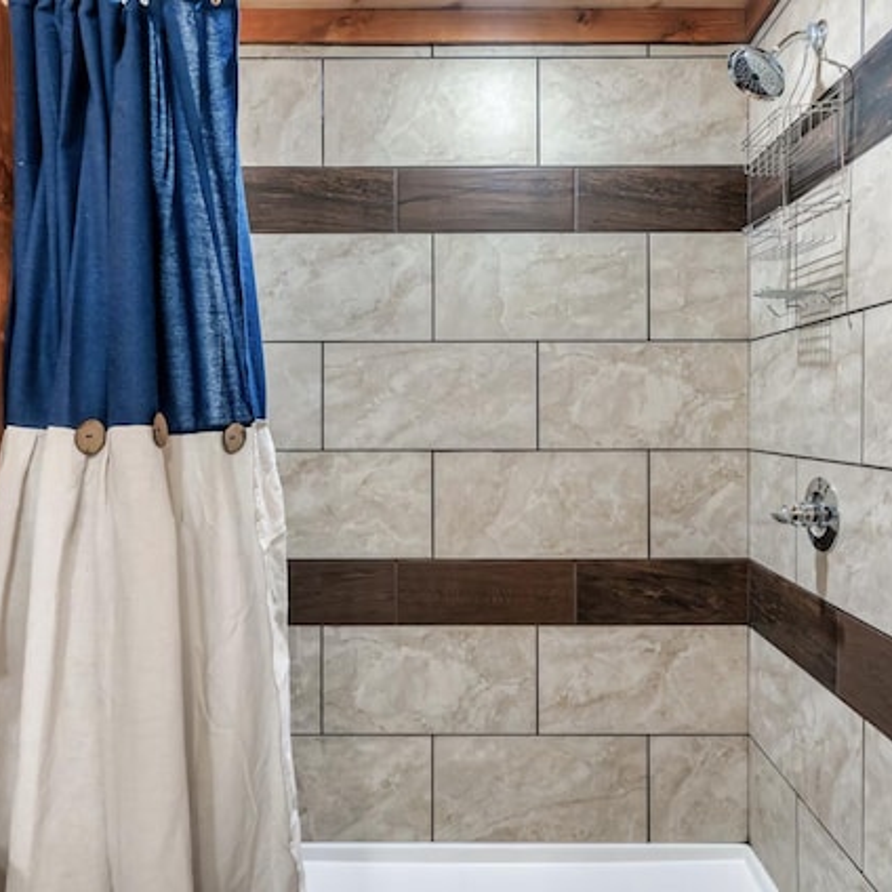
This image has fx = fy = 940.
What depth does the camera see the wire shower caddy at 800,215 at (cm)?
218.1 cm.

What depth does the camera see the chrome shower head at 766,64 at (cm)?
207.6 cm.

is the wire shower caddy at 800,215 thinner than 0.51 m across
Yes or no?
Yes.

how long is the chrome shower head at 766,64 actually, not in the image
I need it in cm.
24.0 cm.

